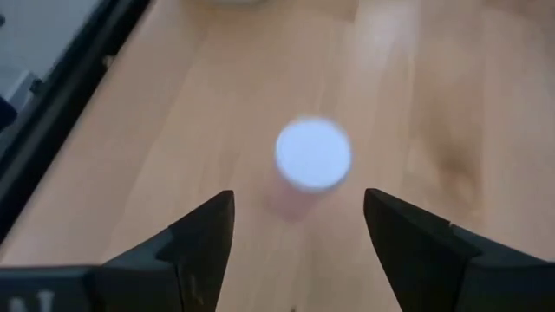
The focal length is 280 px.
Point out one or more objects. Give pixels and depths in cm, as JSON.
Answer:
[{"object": "bench", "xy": [407, 78], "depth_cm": 18.0}, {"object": "lone bottle", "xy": [312, 160], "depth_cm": 8.6}]

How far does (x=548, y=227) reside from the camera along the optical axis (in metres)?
0.152

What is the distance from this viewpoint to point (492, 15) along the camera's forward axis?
0.677 feet

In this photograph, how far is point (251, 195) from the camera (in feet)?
0.480

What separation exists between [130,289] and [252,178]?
0.355ft

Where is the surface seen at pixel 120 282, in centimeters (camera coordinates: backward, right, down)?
(-3.9, -2.2, 1.8)

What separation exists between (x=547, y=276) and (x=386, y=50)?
0.172 metres

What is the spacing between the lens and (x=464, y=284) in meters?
0.059

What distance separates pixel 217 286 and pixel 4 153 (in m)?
0.138

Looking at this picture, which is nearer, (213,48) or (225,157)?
(225,157)

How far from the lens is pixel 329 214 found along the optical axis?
0.478 feet

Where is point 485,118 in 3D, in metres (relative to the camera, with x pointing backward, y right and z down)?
(-0.174, 0.131, -0.024)

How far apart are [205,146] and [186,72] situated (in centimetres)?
5.1

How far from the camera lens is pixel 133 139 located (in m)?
0.153

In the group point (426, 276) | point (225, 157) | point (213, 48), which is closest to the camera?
point (426, 276)

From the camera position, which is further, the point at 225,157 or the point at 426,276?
the point at 225,157

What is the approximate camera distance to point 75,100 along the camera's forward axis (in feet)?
0.515

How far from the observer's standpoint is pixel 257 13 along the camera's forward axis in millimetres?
191
